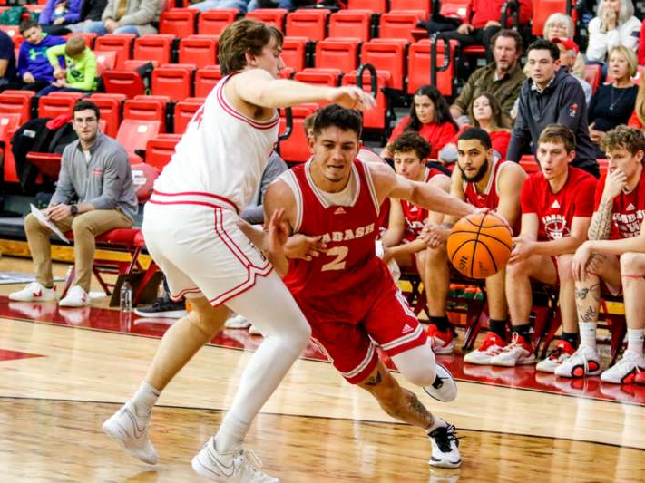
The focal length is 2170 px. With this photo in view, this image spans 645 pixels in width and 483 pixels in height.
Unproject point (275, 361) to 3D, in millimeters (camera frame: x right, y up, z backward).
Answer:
(-150, -381, -6888)

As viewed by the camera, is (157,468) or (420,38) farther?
(420,38)

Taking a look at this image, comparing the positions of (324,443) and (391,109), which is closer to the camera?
(324,443)

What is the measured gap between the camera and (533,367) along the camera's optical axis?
1235 cm

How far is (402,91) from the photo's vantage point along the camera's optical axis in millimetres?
20090

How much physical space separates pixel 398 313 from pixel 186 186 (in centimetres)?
116

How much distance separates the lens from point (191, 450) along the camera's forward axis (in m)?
7.98

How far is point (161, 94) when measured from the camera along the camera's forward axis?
22604 millimetres

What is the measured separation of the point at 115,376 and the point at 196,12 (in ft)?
47.2

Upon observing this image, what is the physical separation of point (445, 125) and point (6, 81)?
10200 mm

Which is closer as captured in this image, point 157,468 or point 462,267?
point 157,468

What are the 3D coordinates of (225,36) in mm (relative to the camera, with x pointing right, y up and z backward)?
(-324, 684, -7232)

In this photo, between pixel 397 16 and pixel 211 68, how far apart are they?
6.43 feet

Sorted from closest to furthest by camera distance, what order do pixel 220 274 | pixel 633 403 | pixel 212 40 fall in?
pixel 220 274
pixel 633 403
pixel 212 40

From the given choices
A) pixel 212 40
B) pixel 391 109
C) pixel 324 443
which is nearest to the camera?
pixel 324 443

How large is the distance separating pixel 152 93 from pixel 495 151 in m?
8.96

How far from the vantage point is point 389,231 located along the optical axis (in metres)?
13.4

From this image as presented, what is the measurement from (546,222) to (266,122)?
5.37 m

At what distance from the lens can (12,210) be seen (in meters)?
21.8

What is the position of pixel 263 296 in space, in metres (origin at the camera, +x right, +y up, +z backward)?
(-0.19, -0.18, -6.90)

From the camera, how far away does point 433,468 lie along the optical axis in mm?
7756

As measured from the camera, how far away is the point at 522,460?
8012 millimetres

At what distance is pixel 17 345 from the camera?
12.4 metres
